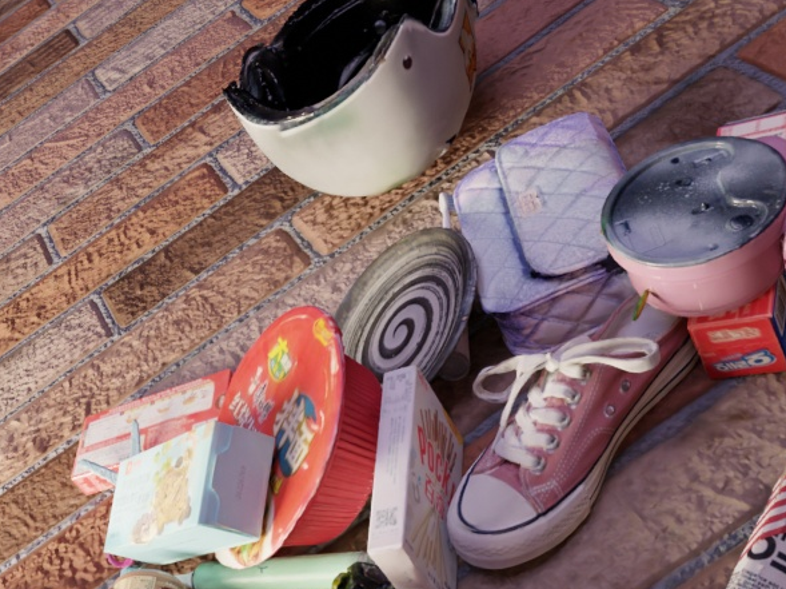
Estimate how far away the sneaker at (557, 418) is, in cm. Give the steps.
Opposite edges: (637, 299), (457, 556)
Real size across the line of sight ≈ 20.6 cm
Apparent size = √((637 - 457)² + (556 - 299)²) = 314 px
Focal length ≈ 1220 px
Distance = focal length × real size / apparent size = 1220 × 20.6 / 314 = 80.0 cm
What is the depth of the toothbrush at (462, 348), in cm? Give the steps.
Opposite edges: (451, 191), (451, 381)
Real size across the line of sight ≈ 15.5 cm
Apparent size = 381 - 191 = 190 px
Distance = focal length × real size / apparent size = 1220 × 15.5 / 190 = 99.5 cm
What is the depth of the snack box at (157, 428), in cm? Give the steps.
Opposite edges: (72, 482), (231, 371)
Real size across the line of sight ≈ 16.6 cm
Apparent size = √((231 - 72)² + (482 - 371)²) = 194 px
Distance = focal length × real size / apparent size = 1220 × 16.6 / 194 = 104.4 cm
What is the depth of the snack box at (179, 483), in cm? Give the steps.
Opposite edges: (113, 492), (268, 492)
Real size across the line of sight ≈ 11.2 cm
Apparent size = 268 - 113 = 155 px
Distance = focal length × real size / apparent size = 1220 × 11.2 / 155 = 88.2 cm
